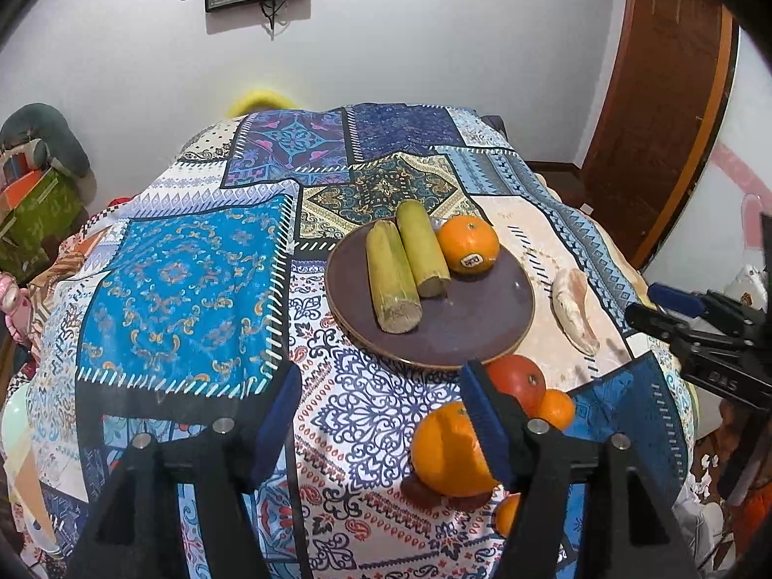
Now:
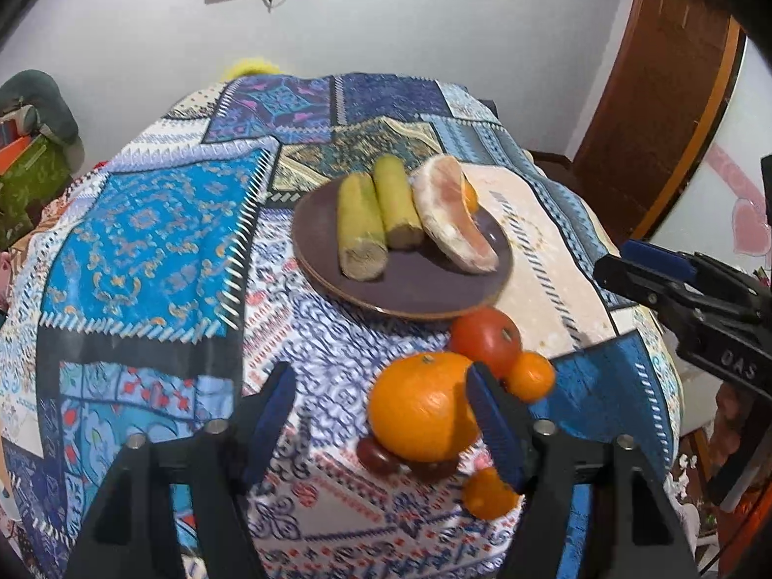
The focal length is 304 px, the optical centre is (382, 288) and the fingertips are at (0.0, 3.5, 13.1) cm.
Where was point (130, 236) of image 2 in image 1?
[163, 292]
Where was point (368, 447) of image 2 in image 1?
[411, 485]
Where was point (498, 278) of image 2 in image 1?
[522, 322]
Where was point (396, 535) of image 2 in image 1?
[438, 558]
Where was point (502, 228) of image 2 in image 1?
[522, 267]
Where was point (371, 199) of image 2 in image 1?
[399, 252]
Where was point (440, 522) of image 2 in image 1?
[476, 544]
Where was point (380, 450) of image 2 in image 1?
[422, 487]
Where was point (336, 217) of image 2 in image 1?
[367, 272]
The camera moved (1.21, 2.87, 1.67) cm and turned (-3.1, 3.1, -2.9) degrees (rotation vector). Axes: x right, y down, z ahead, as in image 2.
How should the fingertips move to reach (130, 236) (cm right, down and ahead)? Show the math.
Same point in image 1: (163, 292)
Lens distortion: too large to triangulate
Depth ≈ 20.7 cm
Right of the camera ≈ -23.6 cm
Down from the camera ≈ -4.8 cm
Offset = (right, down, depth) − fingertips = (-23.6, -4.8, 20.7) − (0.0, 3.5, 13.1) = (-23.6, -8.3, 7.6) cm
Would closing now pinch that exact spot? no
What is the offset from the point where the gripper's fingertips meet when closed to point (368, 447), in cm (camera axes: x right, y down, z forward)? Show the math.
Same point in image 1: (411, 485)
Lens distortion: too large to triangulate
Depth ≈ 15.3 cm
Right of the camera ≈ -0.8 cm
Down from the camera ≈ 8.9 cm
Offset = (right, down, depth) − fingertips = (-0.8, 8.9, 15.3) − (0.0, 3.5, 13.1) = (-0.8, 5.4, 2.2) cm
Would closing now pinch that exact spot? no
